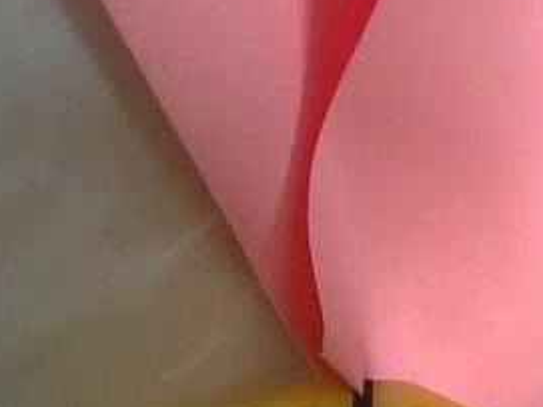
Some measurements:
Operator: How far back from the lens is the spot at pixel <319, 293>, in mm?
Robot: About 92 millimeters
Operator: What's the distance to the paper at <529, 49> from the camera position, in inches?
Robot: About 3.7 inches
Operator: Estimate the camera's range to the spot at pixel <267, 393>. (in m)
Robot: About 0.097 meters
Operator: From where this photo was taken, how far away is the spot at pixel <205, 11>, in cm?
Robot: About 7.0 centimeters
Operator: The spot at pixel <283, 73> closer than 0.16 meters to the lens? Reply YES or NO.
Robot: YES
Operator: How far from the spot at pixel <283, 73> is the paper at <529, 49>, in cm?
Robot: About 3.5 centimeters
